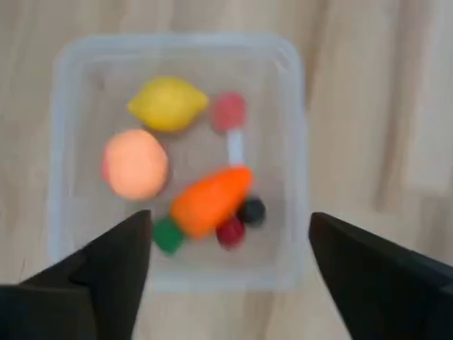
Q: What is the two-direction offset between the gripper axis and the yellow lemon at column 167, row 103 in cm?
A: 3.5 cm left / 2.4 cm up
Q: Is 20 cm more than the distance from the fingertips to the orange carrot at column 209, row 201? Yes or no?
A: yes
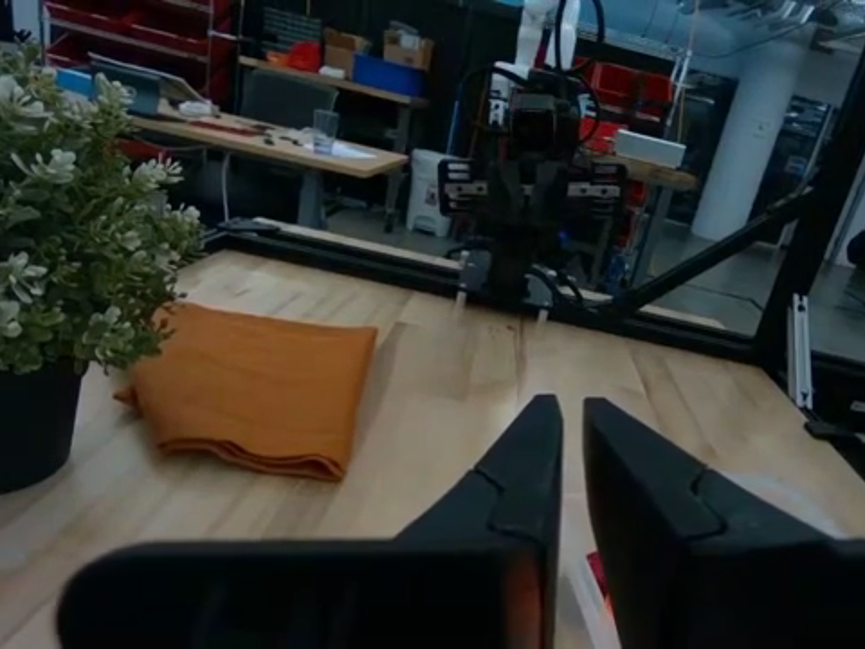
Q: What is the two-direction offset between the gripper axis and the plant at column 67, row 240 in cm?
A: 20.6 cm left / 0.7 cm up
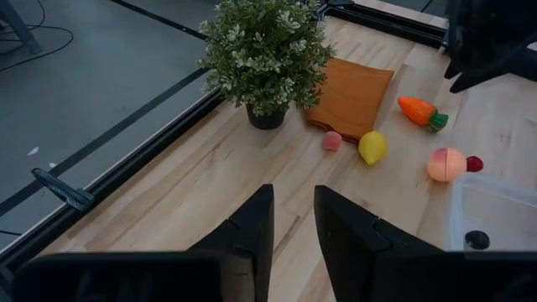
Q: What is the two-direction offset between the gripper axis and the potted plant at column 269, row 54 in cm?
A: 1.2 cm left / 5.6 cm up
